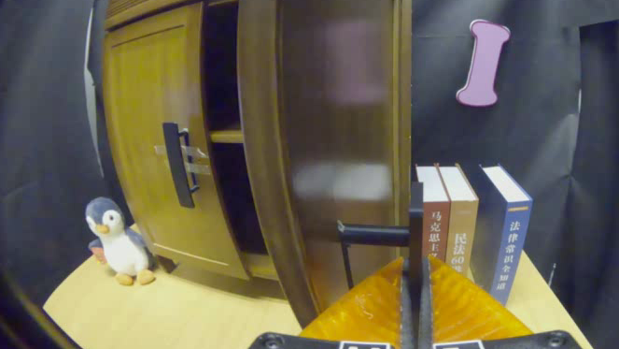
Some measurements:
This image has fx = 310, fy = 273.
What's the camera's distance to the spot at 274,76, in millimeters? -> 98 millimeters
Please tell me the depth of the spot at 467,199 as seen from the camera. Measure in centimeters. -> 36.9 centimeters
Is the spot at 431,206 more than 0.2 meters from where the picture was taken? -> Yes
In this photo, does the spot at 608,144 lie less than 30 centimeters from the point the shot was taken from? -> No
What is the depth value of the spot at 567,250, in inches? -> 29.3 inches
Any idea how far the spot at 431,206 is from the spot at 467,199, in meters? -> 0.052 meters
